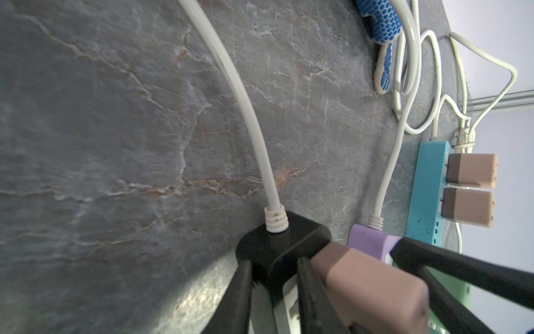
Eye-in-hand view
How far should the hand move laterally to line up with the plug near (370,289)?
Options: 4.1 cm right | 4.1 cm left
4.1 cm right
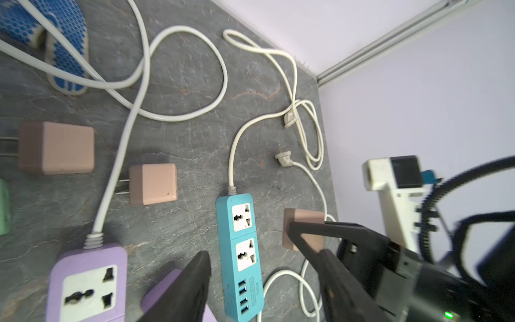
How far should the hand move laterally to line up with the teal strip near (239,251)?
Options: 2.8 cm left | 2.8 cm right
2.8 cm left
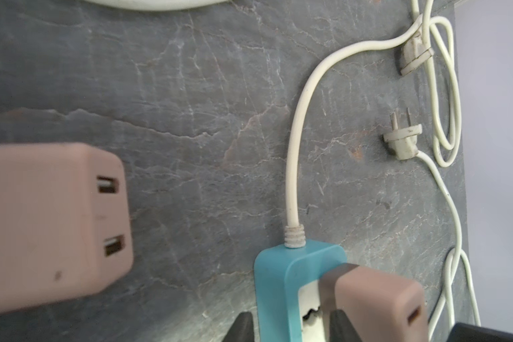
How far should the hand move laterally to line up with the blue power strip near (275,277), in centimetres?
0.5 cm left
